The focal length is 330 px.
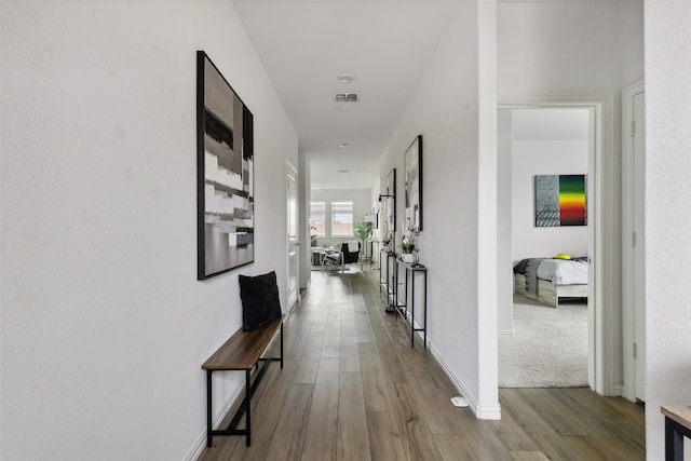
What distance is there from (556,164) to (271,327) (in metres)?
6.07

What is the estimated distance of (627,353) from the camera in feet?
7.27

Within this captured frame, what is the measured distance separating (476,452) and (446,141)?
6.70ft

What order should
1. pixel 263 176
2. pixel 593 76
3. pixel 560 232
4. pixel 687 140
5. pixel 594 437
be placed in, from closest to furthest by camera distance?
pixel 687 140 < pixel 594 437 < pixel 593 76 < pixel 263 176 < pixel 560 232

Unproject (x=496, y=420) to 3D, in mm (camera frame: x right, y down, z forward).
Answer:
(891, 1124, 1976)

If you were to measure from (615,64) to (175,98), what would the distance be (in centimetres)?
281

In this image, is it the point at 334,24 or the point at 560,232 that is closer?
the point at 334,24

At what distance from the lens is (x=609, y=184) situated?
7.47 feet

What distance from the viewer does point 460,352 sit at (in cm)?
234

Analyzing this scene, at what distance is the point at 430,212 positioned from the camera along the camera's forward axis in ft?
10.3

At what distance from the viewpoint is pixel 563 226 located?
6.10 meters

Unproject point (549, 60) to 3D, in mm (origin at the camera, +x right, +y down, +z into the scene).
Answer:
(1422, -1184, 2332)

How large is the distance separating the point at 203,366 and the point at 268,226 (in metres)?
1.70

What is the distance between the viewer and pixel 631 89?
2201 millimetres

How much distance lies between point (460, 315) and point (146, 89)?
2205mm

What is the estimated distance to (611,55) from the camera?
231 centimetres

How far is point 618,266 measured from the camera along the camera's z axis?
2.28m

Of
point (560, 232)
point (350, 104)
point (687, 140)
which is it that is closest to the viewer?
point (687, 140)

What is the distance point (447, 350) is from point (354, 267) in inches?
286

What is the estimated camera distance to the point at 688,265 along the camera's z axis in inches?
41.7

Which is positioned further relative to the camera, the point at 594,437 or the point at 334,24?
the point at 334,24

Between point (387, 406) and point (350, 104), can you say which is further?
point (350, 104)

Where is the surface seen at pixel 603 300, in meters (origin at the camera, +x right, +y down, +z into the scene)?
(1.77, 0.48, 2.29)
